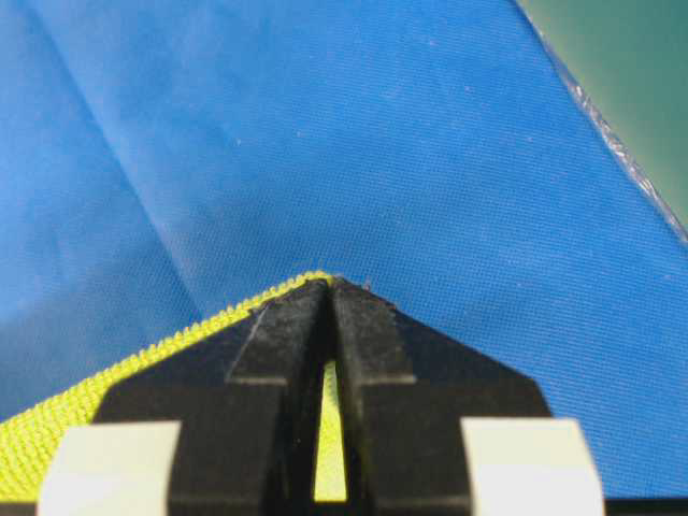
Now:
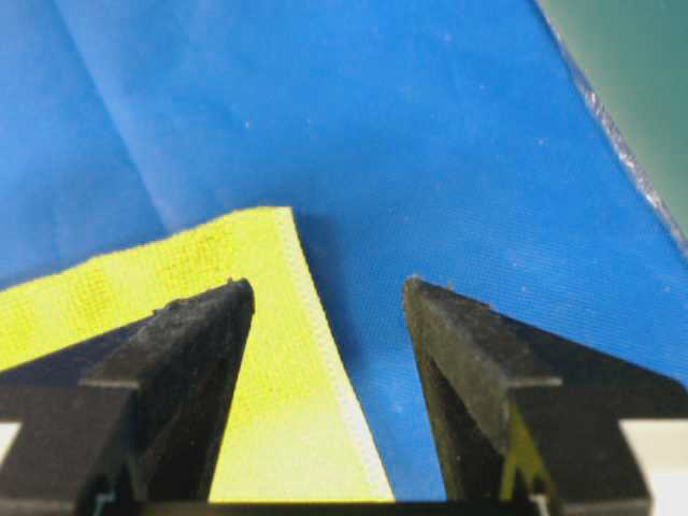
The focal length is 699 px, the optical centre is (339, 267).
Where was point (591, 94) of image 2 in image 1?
[577, 87]
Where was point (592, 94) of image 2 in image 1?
[578, 87]
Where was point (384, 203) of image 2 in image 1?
[376, 209]
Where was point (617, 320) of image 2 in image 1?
[616, 311]
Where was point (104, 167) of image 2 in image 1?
[103, 191]
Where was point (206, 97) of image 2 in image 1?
[198, 117]
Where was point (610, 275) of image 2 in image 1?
[606, 266]
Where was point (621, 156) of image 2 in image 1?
[611, 146]
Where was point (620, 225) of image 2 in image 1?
[615, 215]
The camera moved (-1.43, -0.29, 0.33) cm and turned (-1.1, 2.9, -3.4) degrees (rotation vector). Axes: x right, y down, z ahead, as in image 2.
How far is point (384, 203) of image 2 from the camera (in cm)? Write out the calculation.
In image 1: (376, 209)
Lens distortion: small
Corrected for the turn = (376, 209) rotated by (1.1, -2.9, 3.4) degrees = (344, 197)
Disparity in x = 344 - 384 = -40 px
Pixels from centre = 344 - 339 = 5 px
Depth = (focal length * move right - pixels from centre * move ahead) / disparity = (699 * (-1.43) - 5 * 0.33) / (-40) = (-999.57 - 1.65) / (-40) = -1001.22 / (-40) = 25.0 cm
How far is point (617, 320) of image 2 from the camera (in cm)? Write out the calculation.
In image 1: (616, 311)
Lens distortion: small
Corrected for the turn = (616, 311) rotated by (1.1, -2.9, 3.4) degrees = (573, 312)
Disparity in x = 573 - 617 = -44 px
Pixels from centre = 573 - 339 = 234 px
Depth = (focal length * move right - pixels from centre * move ahead) / disparity = (699 * (-1.43) - 234 * 0.33) / (-44) = (-999.57 - 77.22) / (-44) = -1076.79 / (-44) = 24.5 cm
